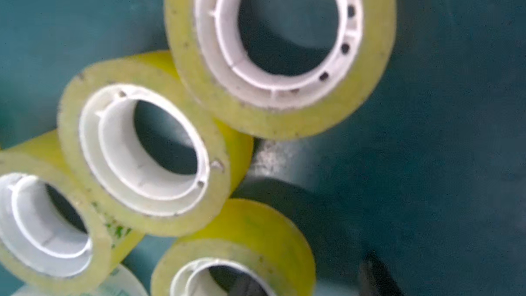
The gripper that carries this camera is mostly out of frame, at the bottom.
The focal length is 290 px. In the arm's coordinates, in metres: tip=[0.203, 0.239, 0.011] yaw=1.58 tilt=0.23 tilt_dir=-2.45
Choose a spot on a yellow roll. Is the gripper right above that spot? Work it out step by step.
Yellow roll: at (264, 231)
Spot straight below the gripper: (305, 293)
Gap right in the image ≈ -0.011 m
Gap up in the image ≈ 0.025 m
Image right, in the arm's axes = (cos(yaw), sin(yaw)) = (cos(1.58), sin(1.58)) = (-0.009, 1.000)
Image up, in the arm's axes = (-sin(yaw), cos(yaw)) = (-1.000, -0.009)
Move = gap right · image right + gap up · image up = -0.011 · (-0.009, 1.000) + 0.025 · (-1.000, -0.009) = (-0.025, -0.011) m
Target = tip + move = (0.203, 0.239) + (-0.025, -0.011) = (0.178, 0.228) m
Length of the move = √((-0.025)² + (-0.011)²) = 0.027 m
Lined up (within 0.02 m)? 0.027 ≥ 0.02, so no
